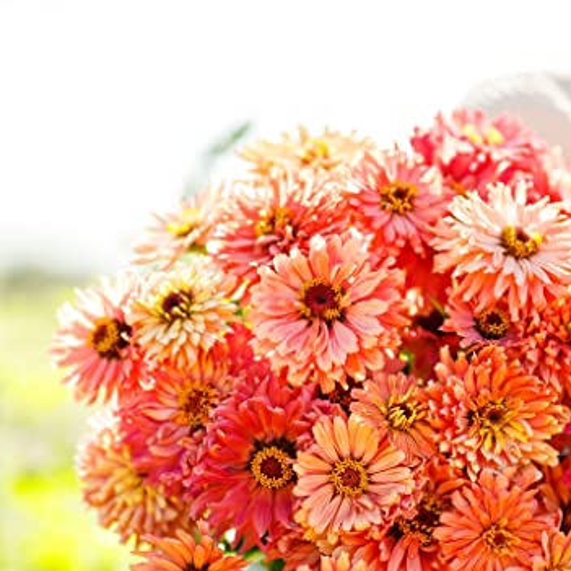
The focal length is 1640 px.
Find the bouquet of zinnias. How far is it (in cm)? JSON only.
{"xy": [389, 399], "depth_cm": 90.3}
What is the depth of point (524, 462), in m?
0.910
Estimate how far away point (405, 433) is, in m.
0.899
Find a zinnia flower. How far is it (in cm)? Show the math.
Pixel: (252, 461)
Edges: (238, 547), (275, 376)
Apparent size = sqrt((275 - 238)**2 + (547 - 376)**2) = 175 px
Real size ~ 9.7 cm
Distance = focal length * real size / apparent size = 1640 * 9.7 / 175 = 90.9 cm
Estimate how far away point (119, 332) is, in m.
0.965
